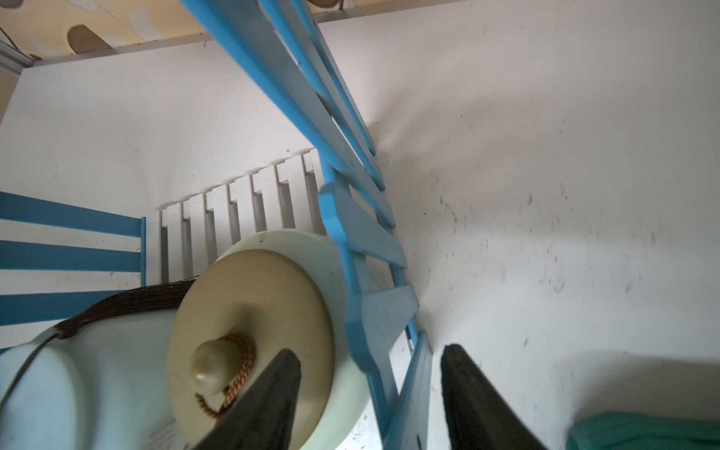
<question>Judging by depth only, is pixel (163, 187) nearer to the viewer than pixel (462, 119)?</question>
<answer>No</answer>
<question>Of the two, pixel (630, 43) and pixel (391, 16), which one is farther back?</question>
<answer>Depth comparison of pixel (630, 43) and pixel (391, 16): the farther is pixel (391, 16).</answer>
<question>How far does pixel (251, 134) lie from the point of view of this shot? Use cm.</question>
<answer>Pixel (251, 134) has a depth from the camera of 30.9 cm.</answer>
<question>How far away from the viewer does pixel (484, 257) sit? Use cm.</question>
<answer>From where the picture was taken, pixel (484, 257) is about 22.1 cm away.</answer>
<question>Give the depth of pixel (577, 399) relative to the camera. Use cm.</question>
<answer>The range from the camera to pixel (577, 399) is 18.8 cm.</answer>
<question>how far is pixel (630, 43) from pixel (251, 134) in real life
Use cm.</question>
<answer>The 3D distance between pixel (251, 134) and pixel (630, 43) comes to 39.4 cm.</answer>
